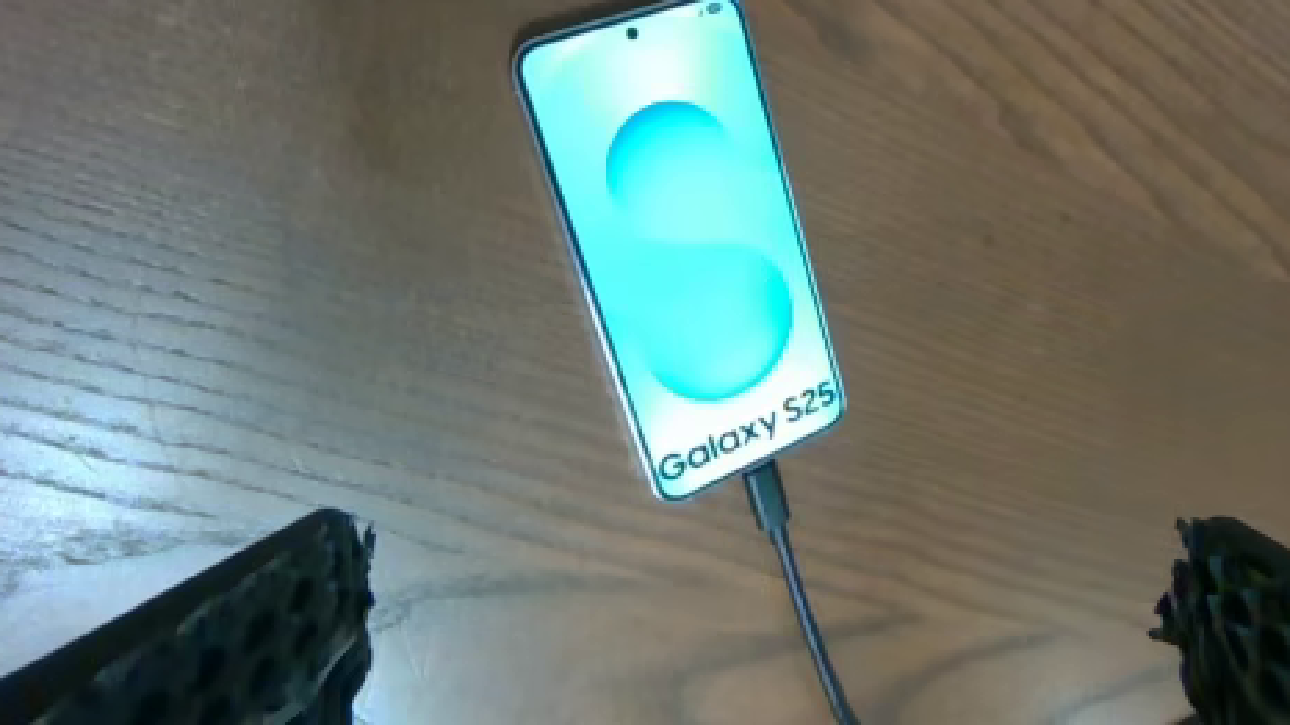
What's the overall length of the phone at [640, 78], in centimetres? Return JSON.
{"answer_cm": 14.2}

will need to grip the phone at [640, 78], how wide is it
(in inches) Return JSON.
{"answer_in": 2.7}

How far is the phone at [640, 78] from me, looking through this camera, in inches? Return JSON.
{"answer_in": 10.0}

